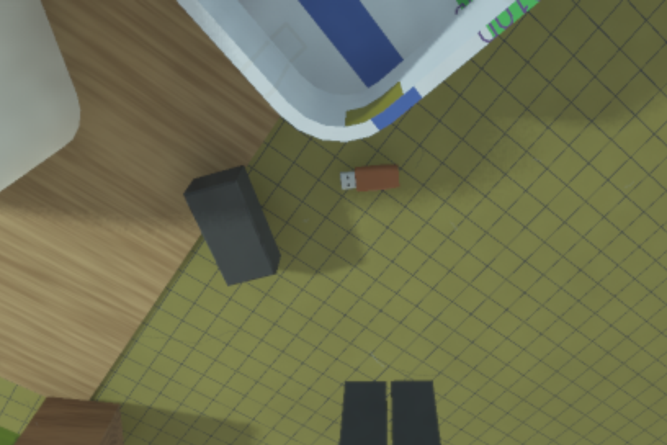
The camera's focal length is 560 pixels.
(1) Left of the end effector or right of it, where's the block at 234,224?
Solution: left
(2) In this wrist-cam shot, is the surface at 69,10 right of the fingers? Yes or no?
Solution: no
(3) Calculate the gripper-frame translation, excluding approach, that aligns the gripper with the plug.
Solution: left 0.6 cm, up 0.2 cm
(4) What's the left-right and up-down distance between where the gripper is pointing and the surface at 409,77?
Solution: right 0.8 cm, up 5.0 cm
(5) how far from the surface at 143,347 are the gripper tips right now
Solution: 23.2 cm
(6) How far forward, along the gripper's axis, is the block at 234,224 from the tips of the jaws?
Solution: 13.7 cm
